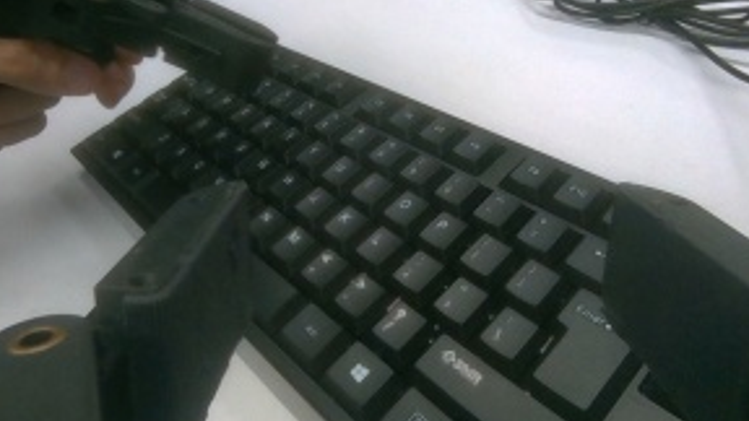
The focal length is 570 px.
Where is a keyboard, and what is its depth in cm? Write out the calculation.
Location: (433, 232)
Edge pixels: (325, 416), (581, 173)
Size in pixels = sqrt((581 - 325)^2 + (416 - 173)^2) = 353 px
Real size ≈ 12.3 cm
Distance = focal length * real size / size in pixels = 570 * 12.3 / 353 = 19.9 cm
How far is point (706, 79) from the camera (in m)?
0.266
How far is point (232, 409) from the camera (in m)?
0.194
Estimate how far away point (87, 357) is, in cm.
6.2
